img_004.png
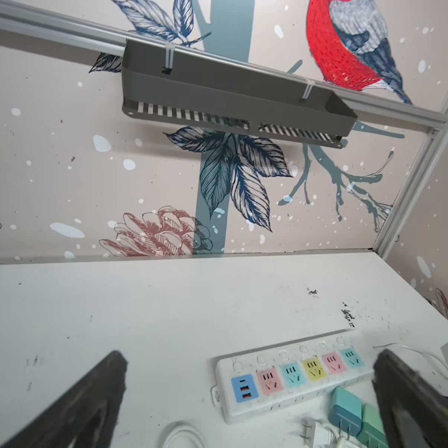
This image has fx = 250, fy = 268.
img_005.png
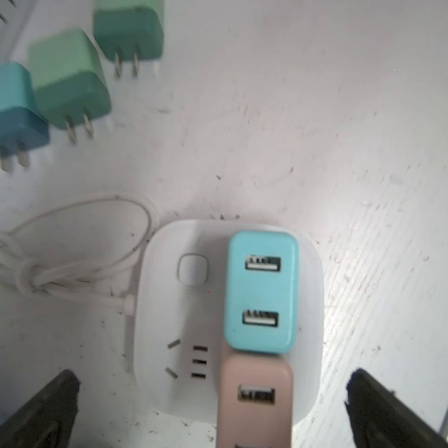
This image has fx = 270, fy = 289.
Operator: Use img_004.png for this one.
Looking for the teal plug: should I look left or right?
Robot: right
